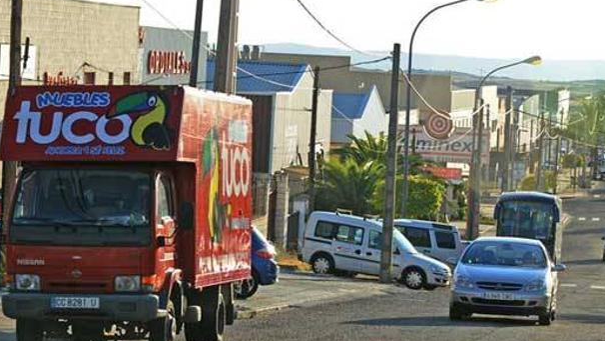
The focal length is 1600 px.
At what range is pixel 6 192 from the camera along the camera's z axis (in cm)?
2794

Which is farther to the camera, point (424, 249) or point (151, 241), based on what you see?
point (424, 249)

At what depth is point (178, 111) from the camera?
729 inches

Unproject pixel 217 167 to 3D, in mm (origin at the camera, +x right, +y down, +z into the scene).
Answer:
(-1105, -39, 20727)

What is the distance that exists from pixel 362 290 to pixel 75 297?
2213 cm

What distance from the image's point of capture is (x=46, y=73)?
51097 millimetres

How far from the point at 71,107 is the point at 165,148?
1228mm

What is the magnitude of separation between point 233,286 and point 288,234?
35.6m

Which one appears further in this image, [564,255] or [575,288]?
[564,255]

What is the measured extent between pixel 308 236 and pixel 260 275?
15065 millimetres

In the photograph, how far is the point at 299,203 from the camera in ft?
198

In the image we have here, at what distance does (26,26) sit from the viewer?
51292 millimetres

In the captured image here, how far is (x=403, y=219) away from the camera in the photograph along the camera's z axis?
182ft

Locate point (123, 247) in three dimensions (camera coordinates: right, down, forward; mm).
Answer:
(-2049, 880, 18317)

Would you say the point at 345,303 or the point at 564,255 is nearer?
the point at 345,303

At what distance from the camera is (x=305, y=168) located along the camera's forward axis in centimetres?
7559

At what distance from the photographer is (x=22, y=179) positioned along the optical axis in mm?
18563

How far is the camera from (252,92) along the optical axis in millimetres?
73708

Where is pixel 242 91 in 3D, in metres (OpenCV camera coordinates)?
(-2.80, -3.66, 74.28)

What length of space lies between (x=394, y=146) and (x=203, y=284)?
22.6m

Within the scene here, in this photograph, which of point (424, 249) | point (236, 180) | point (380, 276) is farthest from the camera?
point (424, 249)

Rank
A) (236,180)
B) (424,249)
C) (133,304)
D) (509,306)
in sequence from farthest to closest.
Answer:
(424,249), (509,306), (236,180), (133,304)

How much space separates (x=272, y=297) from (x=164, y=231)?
1412 centimetres
